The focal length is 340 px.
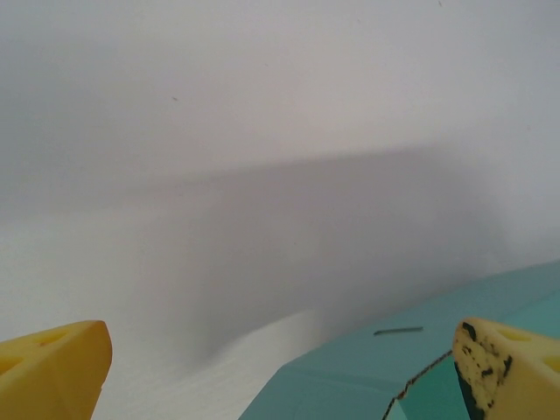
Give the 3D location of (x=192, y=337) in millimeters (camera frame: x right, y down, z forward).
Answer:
(-50, 74, 199)

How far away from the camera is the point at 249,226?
22.9 centimetres

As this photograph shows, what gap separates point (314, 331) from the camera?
0.231 meters

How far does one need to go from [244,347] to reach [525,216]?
0.325 metres

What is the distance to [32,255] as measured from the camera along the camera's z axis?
177 millimetres

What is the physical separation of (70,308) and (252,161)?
0.458ft

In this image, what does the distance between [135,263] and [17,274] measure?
0.184ft

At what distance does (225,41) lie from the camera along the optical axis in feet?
0.832

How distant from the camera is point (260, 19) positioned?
0.271 m

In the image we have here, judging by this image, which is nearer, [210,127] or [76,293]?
[76,293]

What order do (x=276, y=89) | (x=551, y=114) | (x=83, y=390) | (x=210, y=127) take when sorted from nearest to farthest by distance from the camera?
(x=83, y=390), (x=210, y=127), (x=276, y=89), (x=551, y=114)

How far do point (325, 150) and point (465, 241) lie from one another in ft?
0.522

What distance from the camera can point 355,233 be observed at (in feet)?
0.862

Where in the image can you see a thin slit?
[398,331]

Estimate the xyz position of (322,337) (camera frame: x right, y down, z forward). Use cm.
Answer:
(3.1, 8.6, 23.3)

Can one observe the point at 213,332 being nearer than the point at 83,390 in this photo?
No

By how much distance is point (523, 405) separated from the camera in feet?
0.229

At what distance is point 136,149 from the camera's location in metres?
0.210
